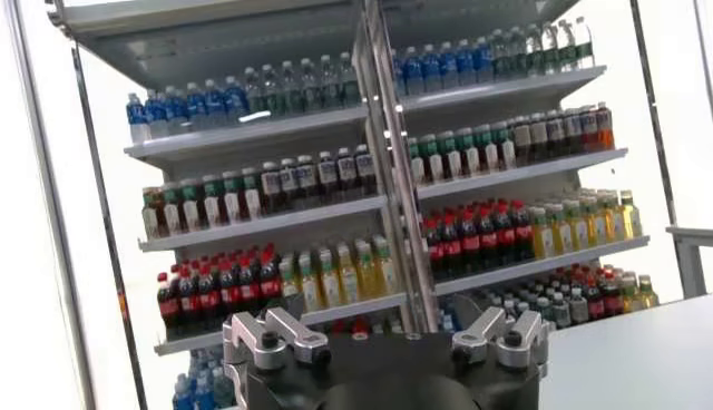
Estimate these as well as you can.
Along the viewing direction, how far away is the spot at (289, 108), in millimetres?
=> 1371mm.
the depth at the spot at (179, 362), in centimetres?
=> 175.0cm.
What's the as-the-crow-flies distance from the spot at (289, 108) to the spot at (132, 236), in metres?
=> 1.046m.
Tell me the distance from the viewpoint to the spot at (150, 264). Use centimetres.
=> 173.7cm.
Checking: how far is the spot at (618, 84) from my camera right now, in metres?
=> 2.017m.
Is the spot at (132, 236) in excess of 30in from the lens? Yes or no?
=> Yes.
